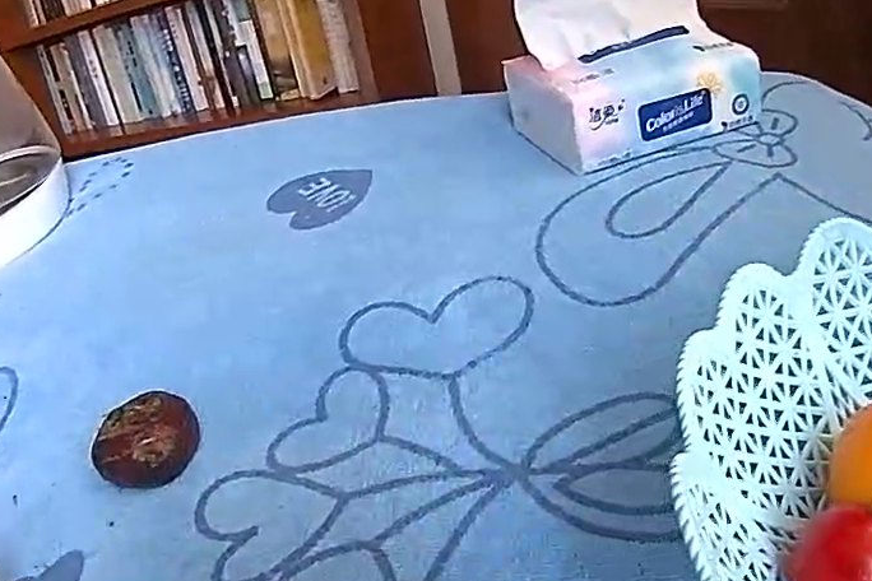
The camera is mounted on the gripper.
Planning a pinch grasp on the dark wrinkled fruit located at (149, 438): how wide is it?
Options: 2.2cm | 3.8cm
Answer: 3.8cm
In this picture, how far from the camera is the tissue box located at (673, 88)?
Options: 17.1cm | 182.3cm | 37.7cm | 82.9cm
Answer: 37.7cm
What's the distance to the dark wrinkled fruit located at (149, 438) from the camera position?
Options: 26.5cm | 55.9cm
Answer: 26.5cm
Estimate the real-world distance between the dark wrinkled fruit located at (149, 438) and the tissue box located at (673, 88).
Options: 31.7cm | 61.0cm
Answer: 31.7cm
